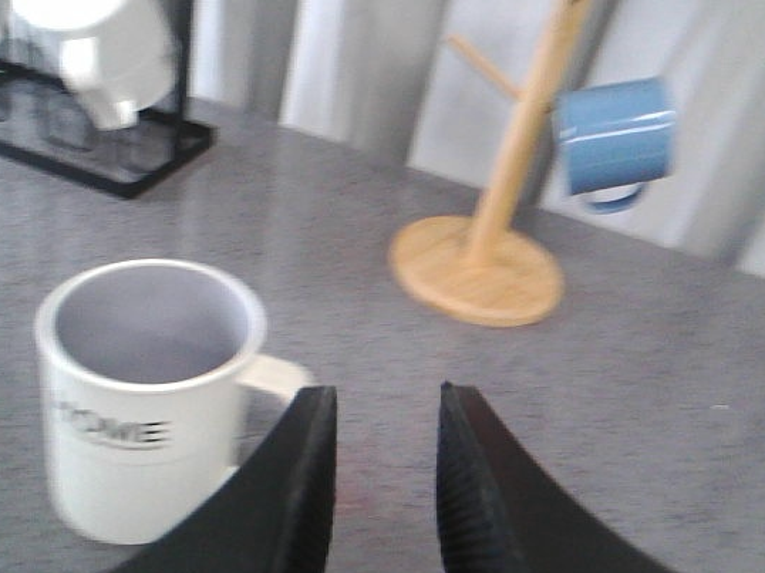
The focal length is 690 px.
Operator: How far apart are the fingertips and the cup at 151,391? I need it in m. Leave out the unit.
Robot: 0.16
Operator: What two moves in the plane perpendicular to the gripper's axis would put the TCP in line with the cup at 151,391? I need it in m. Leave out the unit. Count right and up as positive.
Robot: [-0.09, -0.06]
